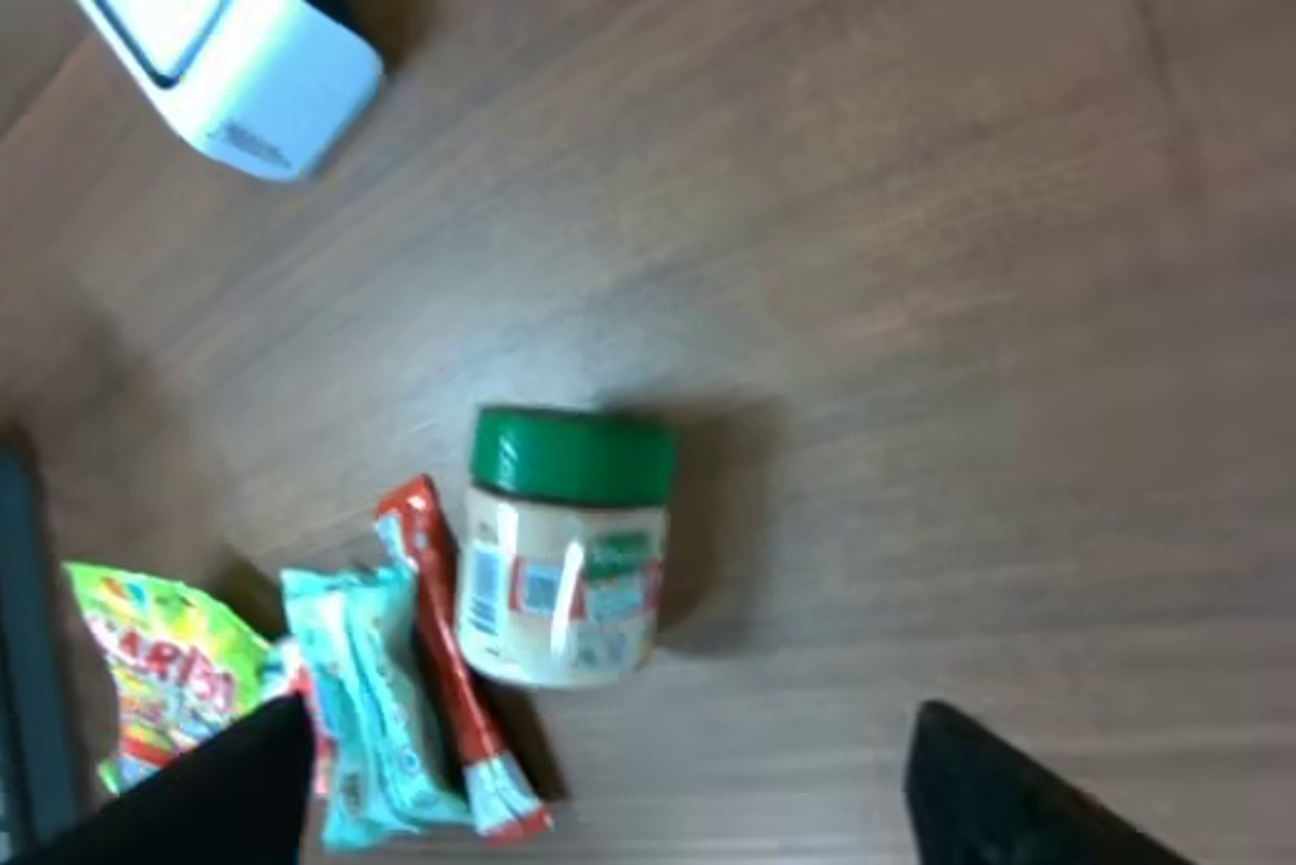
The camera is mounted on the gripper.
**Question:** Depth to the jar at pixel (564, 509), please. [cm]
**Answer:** 23.8

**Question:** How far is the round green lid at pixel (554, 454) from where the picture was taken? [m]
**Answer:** 0.238

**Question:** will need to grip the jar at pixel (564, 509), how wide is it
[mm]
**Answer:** 62

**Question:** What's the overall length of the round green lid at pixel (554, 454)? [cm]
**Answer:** 6.3

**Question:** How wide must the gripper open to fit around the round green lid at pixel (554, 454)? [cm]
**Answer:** 2.7

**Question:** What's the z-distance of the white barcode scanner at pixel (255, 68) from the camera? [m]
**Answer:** 0.336

